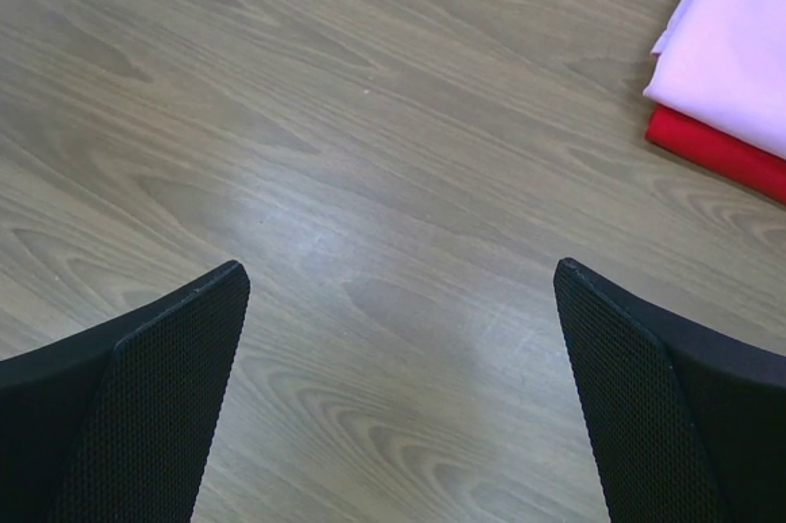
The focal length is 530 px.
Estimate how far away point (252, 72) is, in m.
0.37
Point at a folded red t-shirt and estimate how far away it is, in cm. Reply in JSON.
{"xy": [740, 164], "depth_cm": 32.0}
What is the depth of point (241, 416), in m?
0.31
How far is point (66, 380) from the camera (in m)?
0.07
